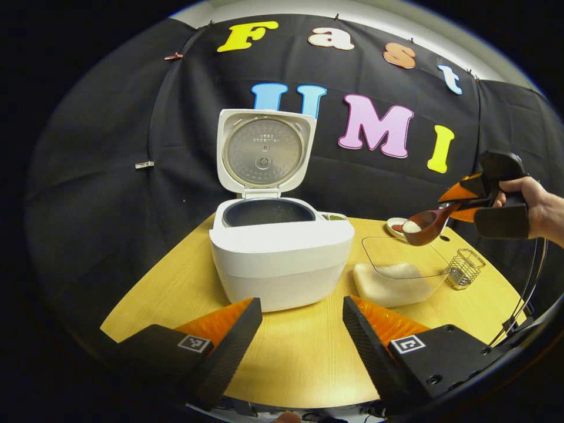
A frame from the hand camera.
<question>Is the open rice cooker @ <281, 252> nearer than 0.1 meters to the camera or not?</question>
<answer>No</answer>
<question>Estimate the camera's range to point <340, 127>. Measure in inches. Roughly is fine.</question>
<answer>28 inches or so.</answer>
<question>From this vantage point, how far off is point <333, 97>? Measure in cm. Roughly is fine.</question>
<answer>Point <333, 97> sits about 66 centimeters away.</answer>
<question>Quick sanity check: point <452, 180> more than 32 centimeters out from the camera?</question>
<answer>Yes</answer>
